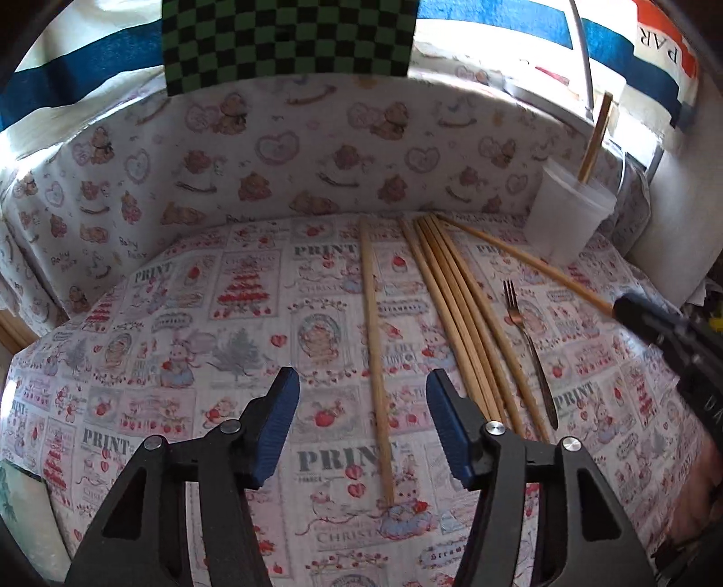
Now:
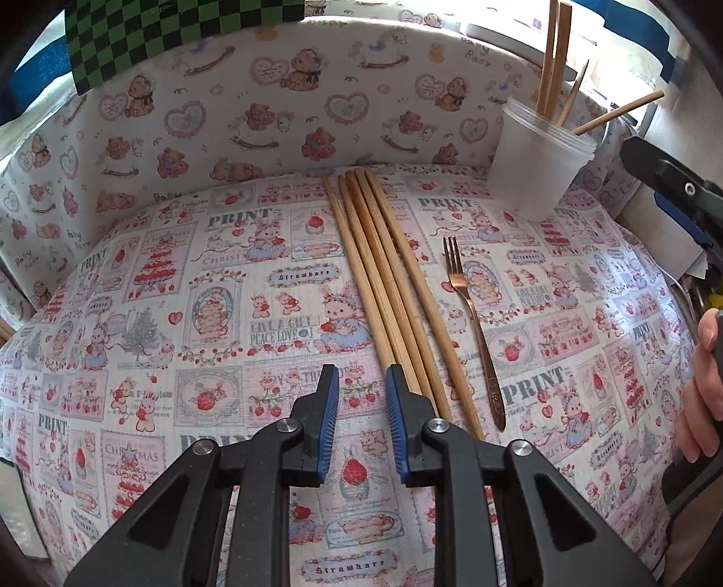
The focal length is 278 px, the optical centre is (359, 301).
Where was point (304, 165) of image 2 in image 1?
[377, 207]
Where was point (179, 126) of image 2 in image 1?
[270, 152]
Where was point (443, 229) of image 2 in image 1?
[498, 272]
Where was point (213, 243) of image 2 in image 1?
[305, 272]
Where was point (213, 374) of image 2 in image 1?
[329, 393]
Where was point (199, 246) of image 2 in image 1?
[290, 273]
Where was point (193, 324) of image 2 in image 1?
[300, 347]
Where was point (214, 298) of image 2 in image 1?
[319, 324]
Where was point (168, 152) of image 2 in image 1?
[253, 176]
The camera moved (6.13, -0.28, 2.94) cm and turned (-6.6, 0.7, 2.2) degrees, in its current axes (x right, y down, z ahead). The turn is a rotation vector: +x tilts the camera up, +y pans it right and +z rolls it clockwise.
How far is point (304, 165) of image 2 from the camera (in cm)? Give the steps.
In image 1: (377, 207)
Lens distortion: too large to triangulate
Estimated depth ≈ 23.0 cm
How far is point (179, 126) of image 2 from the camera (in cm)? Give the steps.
In image 1: (270, 152)
Lens distortion: too large to triangulate
Estimated depth ≈ 15.3 cm
